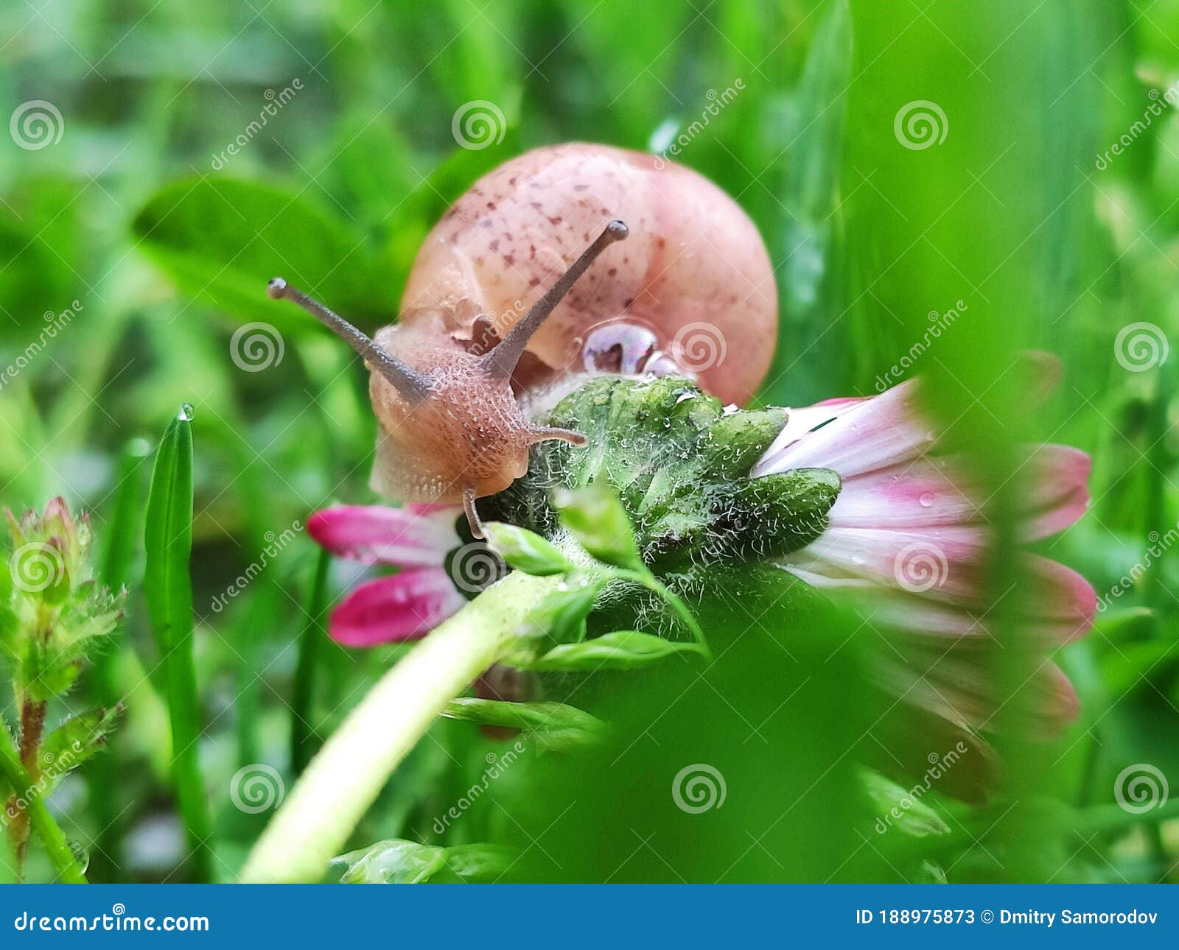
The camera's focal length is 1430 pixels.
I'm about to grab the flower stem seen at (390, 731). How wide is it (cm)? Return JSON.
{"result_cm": 0.2}
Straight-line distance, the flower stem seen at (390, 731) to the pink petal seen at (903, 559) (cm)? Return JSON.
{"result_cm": 1.9}
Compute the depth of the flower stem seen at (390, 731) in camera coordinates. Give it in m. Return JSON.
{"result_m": 0.048}
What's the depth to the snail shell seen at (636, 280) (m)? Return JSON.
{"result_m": 0.061}
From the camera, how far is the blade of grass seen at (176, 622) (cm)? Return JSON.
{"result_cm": 5.9}
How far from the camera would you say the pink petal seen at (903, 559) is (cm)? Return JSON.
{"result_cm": 5.2}
